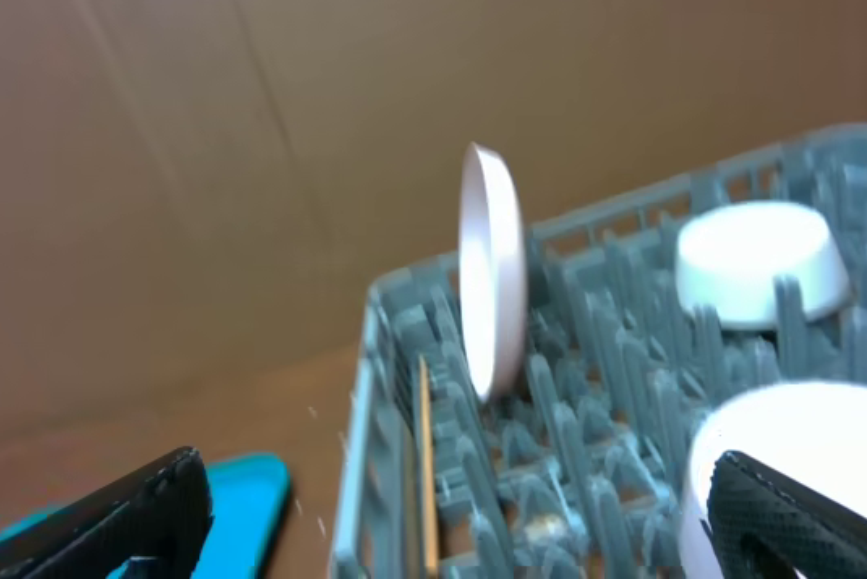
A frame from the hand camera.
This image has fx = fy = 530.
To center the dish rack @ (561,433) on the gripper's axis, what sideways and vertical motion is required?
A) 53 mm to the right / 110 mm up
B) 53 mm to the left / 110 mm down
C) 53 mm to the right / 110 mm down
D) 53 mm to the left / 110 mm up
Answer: C
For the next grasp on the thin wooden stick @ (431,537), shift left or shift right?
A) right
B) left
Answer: B
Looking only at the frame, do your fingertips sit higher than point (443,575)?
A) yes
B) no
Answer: A
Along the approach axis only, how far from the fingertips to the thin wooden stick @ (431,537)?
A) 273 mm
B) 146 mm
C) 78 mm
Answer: B
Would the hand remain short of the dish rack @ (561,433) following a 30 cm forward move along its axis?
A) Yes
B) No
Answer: B
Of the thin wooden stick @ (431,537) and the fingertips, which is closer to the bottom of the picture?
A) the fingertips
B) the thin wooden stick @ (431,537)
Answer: B
